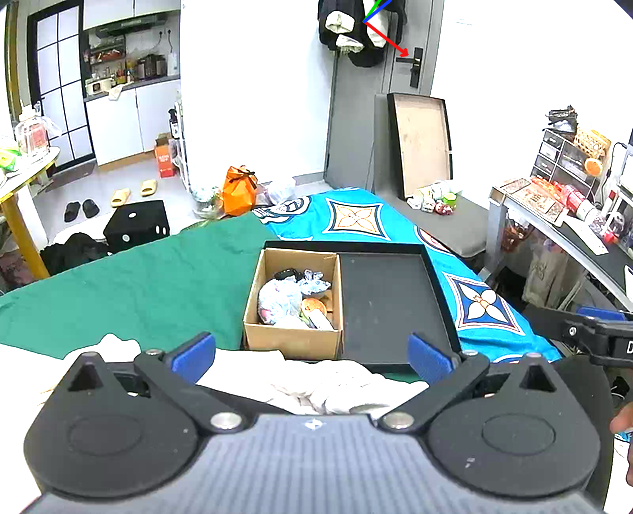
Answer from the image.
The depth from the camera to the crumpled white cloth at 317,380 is 0.384 metres.
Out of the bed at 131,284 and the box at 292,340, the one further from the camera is the bed.
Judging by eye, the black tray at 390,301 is 0.615 metres from the camera.
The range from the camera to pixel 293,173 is 1.920 metres.
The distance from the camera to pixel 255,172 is 1.753 metres.
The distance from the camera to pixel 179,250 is 0.714 metres.
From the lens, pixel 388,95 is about 0.907 metres away.
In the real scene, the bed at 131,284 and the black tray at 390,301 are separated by 0.602 metres, point to point.
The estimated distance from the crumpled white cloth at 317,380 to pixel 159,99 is 2.672 metres.
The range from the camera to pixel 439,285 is 0.614 metres.
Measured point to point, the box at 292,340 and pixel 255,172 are 1.517 metres apart.
